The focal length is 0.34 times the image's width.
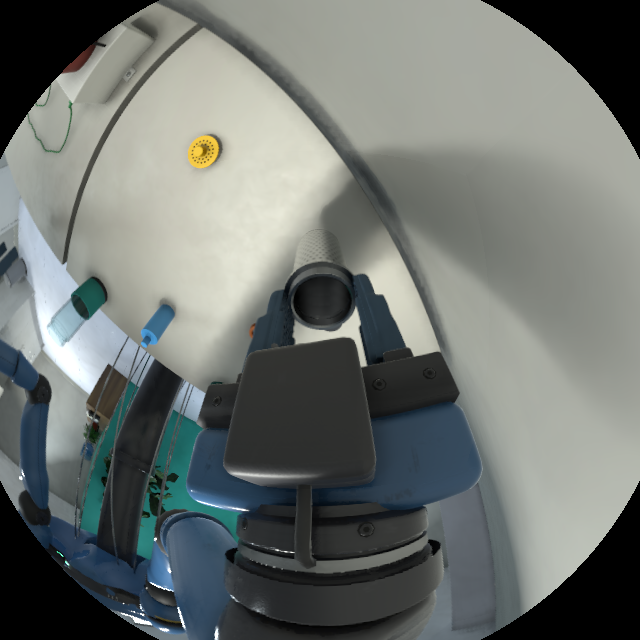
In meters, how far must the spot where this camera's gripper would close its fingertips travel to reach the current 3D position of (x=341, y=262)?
0.033

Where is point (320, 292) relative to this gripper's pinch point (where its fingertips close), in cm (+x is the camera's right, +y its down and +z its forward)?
(-0.1, -1.0, 4.6)

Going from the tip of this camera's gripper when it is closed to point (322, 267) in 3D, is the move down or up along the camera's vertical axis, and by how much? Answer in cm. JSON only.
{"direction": "up", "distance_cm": 1.9}

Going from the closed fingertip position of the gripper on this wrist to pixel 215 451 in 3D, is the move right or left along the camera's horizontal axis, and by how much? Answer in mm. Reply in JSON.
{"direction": "left", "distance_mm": 36}

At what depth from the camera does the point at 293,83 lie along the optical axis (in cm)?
16.2

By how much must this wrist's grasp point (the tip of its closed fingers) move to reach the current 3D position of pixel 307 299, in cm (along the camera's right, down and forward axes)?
(-1.2, -0.2, 3.0)

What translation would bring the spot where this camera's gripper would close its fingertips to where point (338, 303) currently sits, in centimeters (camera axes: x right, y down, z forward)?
(1.4, 0.3, 2.2)

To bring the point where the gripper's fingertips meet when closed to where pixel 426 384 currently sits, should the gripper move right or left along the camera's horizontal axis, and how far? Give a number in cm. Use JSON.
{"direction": "right", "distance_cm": 3.3}

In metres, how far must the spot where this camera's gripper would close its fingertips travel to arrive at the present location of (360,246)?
0.185

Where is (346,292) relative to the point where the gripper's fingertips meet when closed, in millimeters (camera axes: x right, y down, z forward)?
(20, -6, 16)

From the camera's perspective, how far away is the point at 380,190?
0.251 metres

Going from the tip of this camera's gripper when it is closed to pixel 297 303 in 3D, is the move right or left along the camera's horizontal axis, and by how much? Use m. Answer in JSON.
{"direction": "left", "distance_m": 0.019}

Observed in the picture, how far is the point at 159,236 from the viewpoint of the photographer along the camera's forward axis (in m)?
0.272

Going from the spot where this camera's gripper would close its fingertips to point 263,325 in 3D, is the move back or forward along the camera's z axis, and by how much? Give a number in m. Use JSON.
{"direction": "back", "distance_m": 0.036}

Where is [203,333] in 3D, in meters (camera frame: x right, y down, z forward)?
(-0.245, 0.028, 0.408)

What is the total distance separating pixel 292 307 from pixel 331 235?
106mm

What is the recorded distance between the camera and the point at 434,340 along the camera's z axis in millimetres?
438

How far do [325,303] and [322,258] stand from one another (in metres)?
0.046

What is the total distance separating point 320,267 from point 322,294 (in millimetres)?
59

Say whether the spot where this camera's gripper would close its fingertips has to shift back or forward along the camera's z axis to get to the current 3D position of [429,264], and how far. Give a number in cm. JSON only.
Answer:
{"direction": "forward", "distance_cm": 9.2}
